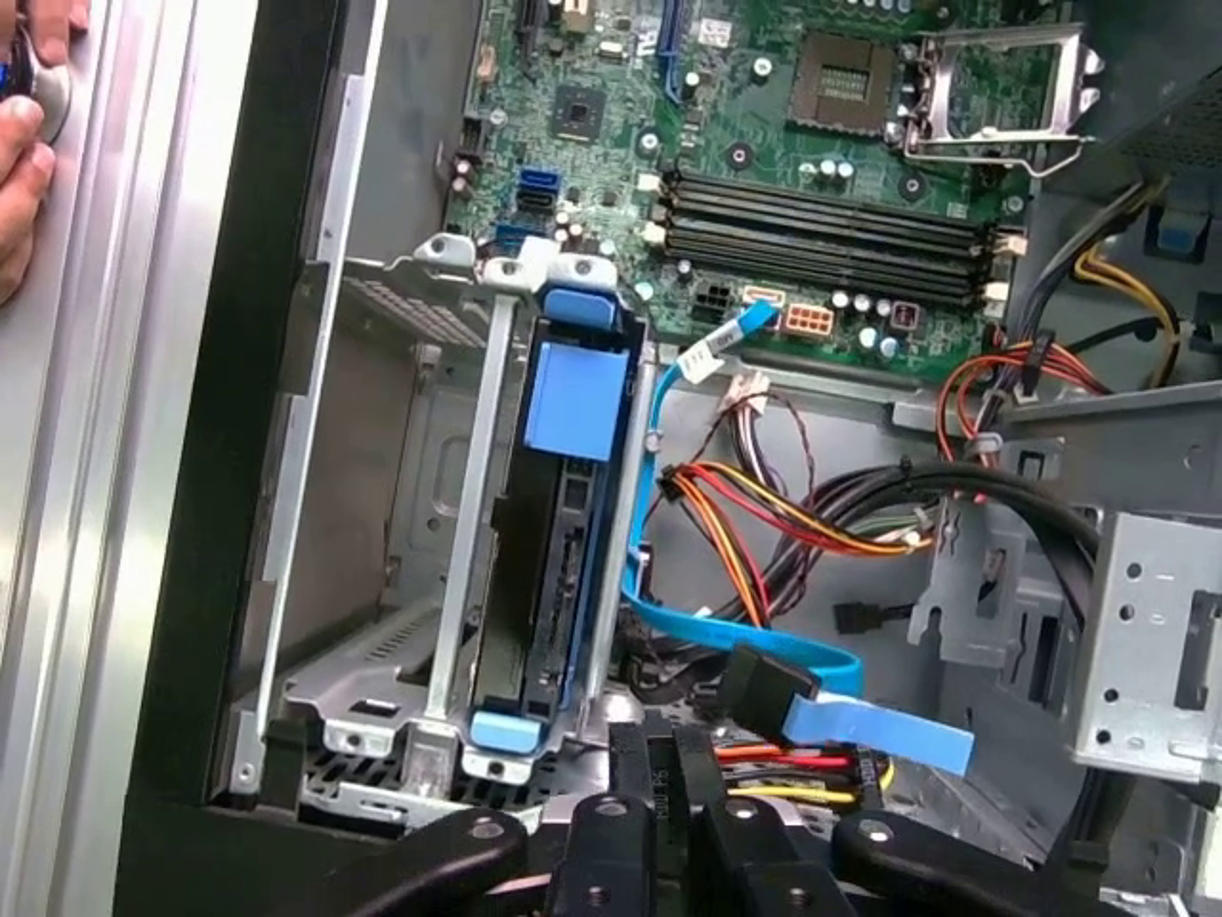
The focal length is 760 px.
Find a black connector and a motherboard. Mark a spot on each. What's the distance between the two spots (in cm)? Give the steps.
Black connector: pixel (760, 686), depth: about 13.6 cm
Motherboard: pixel (711, 144), depth: about 32.9 cm
Difference across the image: about 18.2 cm
Depth difference = 32.9 - 13.6 = 19.3 cm
Distance = sqrt(difference across the image^2 + depth difference^2) = sqrt(18.2^2 + 19.3^2) = 26.5 cm
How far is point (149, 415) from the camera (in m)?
0.353
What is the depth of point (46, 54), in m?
0.343
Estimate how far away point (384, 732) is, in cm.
19.0
